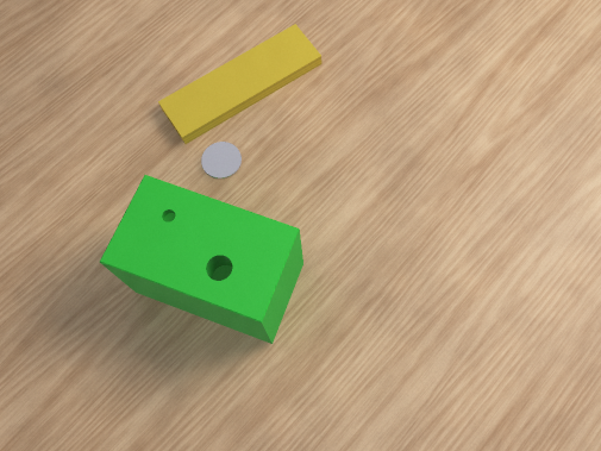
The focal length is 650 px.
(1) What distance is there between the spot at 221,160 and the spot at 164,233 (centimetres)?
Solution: 9
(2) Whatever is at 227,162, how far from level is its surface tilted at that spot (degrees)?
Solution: 0
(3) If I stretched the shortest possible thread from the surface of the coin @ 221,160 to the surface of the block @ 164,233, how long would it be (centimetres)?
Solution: 3
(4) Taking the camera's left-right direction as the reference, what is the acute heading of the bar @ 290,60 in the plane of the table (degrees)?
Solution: 34
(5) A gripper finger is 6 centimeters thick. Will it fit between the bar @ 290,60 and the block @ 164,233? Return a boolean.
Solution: False
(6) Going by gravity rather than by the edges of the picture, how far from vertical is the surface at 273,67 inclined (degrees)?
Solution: 90
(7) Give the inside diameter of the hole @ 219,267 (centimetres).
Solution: 1
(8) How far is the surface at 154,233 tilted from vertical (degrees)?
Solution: 90
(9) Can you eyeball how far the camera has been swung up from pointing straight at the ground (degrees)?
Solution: 19
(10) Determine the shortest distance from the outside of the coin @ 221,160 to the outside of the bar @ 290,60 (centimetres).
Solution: 1
